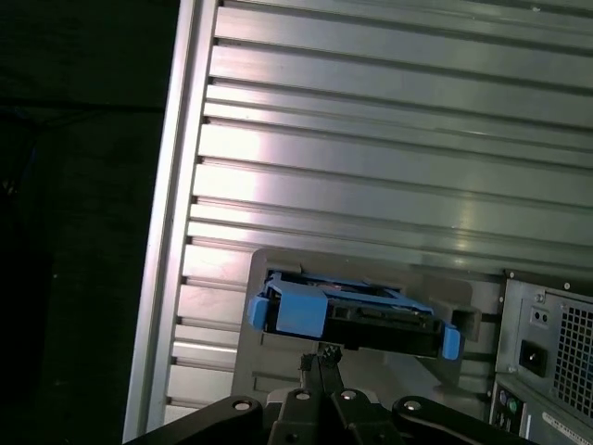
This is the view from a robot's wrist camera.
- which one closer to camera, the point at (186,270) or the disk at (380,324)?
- the disk at (380,324)
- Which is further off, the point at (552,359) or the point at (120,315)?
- the point at (120,315)
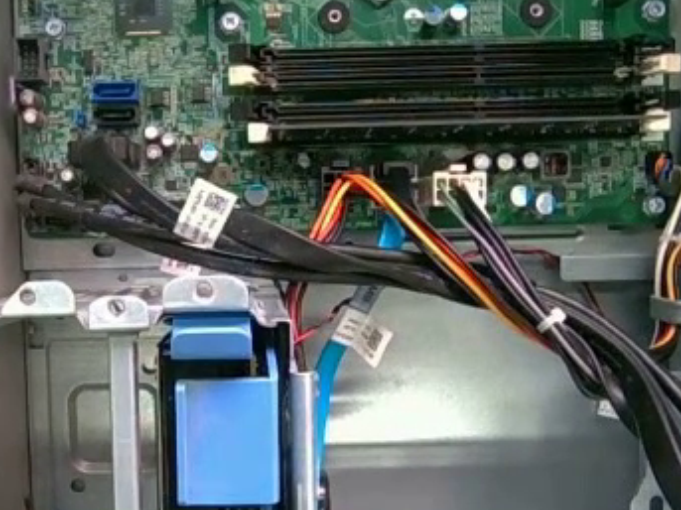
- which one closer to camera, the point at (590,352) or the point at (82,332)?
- the point at (590,352)
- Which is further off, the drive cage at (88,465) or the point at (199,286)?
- the drive cage at (88,465)
